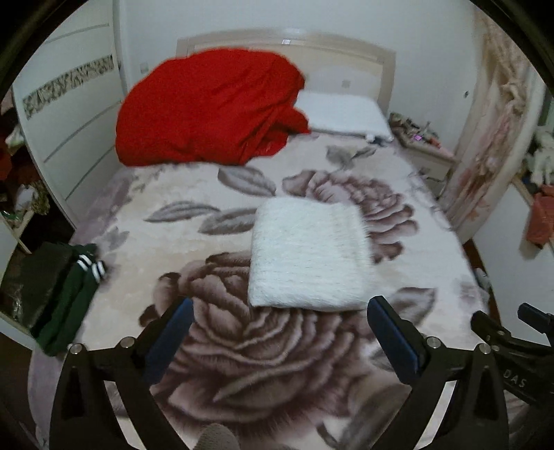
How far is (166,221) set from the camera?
1.736 ft

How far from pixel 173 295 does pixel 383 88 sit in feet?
4.689

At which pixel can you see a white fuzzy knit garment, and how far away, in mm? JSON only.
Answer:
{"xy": [306, 254], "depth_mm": 382}

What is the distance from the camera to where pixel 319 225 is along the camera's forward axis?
420mm

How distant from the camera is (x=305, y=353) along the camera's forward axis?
13.28 inches

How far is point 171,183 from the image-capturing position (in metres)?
0.633

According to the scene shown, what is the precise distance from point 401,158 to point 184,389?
1.111 metres

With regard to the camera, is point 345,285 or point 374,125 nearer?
point 345,285

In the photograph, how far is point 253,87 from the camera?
69.8cm

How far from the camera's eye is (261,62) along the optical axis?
0.720 m

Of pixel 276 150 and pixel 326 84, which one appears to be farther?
pixel 326 84

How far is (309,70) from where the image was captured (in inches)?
35.69

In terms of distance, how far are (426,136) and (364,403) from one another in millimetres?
1464

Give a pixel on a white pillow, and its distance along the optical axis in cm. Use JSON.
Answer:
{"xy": [342, 110], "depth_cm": 91.1}

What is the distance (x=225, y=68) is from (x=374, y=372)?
1.115 metres

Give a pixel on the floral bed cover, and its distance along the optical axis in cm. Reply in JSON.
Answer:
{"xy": [194, 221], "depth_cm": 53.1}

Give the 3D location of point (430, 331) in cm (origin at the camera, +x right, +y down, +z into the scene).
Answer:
(34.5, 21.9, 35.4)

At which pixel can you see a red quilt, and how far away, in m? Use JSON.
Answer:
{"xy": [207, 107], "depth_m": 0.649}

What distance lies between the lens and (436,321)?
1.202 ft

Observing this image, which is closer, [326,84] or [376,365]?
[376,365]

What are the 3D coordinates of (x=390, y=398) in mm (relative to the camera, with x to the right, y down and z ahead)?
(208, 303, 265)
